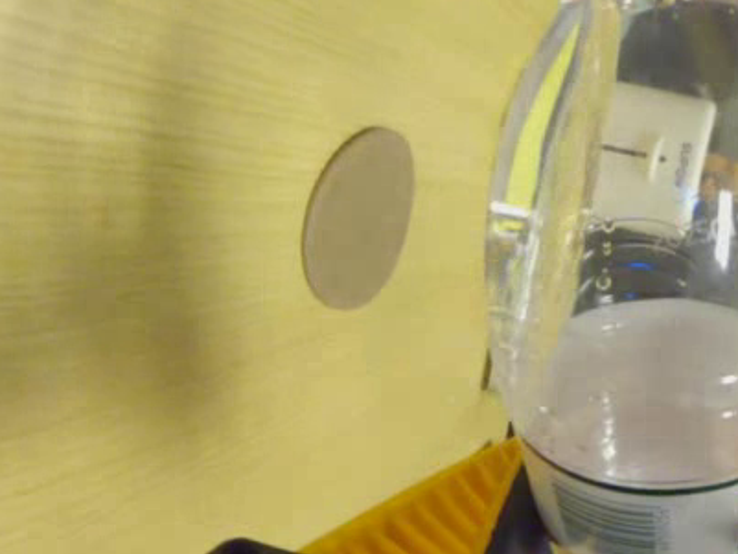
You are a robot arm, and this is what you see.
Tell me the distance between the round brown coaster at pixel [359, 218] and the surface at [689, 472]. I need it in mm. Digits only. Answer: 303
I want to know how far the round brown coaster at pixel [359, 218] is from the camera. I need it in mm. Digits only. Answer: 372
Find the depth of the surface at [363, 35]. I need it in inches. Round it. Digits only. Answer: 12
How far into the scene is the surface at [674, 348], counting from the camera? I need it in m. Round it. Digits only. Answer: 0.08
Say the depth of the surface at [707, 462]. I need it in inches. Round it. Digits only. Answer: 3
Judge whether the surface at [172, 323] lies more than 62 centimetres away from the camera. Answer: no
